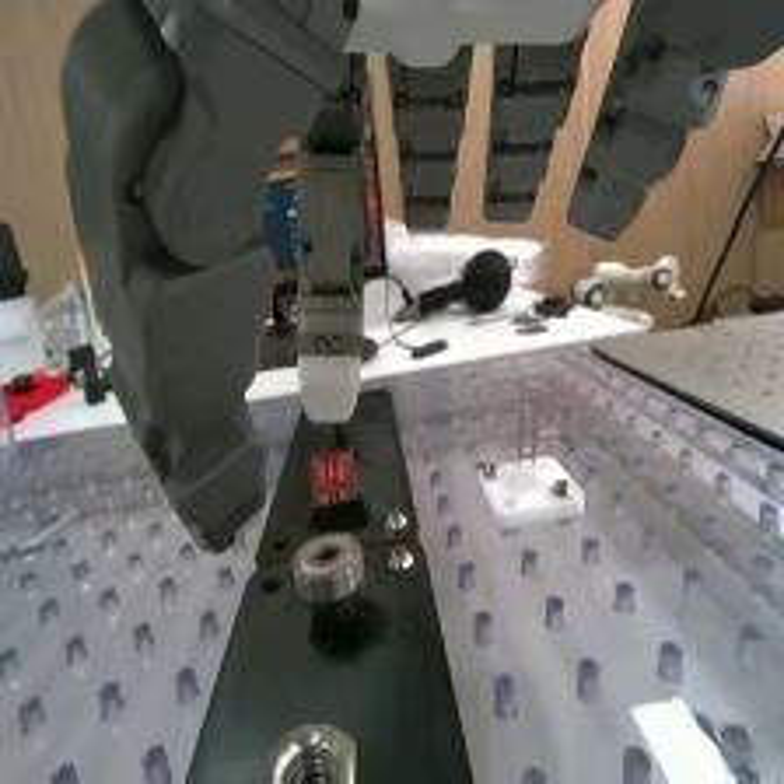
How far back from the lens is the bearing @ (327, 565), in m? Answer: 0.152 meters
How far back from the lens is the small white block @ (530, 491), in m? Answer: 0.211 meters
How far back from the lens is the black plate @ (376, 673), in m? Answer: 0.134 meters
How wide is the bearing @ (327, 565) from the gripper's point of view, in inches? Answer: 0.9 inches
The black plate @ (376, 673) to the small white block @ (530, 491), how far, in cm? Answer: 10.4 centimeters
